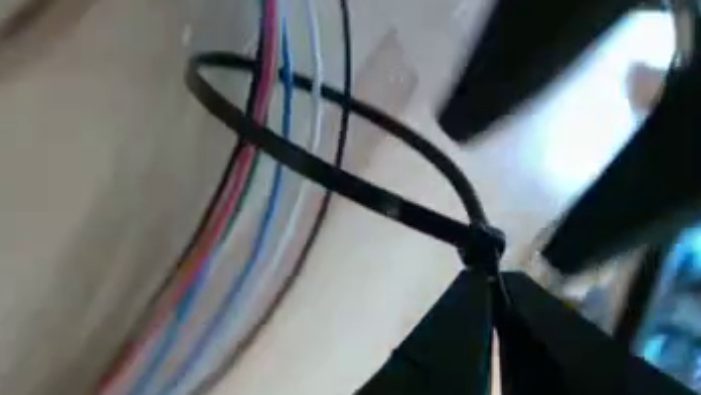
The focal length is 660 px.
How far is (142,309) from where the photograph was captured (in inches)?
7.24

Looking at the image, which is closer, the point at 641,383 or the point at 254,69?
the point at 641,383

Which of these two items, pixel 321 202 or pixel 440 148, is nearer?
pixel 321 202

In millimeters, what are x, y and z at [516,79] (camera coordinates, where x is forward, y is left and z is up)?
(105, -28, 20)

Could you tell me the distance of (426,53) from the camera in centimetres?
26.1

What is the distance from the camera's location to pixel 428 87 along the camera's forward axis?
10.48 inches

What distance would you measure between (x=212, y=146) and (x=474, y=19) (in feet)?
0.479

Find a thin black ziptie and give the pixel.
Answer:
(335,178)

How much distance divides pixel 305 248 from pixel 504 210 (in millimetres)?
149

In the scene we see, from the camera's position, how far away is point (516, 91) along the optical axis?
0.348 ft

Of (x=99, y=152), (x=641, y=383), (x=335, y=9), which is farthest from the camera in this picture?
(x=335, y=9)

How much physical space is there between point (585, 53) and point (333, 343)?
172mm

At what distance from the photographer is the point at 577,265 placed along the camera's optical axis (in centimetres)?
13.2

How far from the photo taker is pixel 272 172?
0.210m

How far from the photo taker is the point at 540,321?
8.1 cm

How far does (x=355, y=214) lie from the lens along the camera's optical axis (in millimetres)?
246

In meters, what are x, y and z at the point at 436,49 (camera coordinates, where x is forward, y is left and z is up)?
(0.265, -0.036, 0.061)
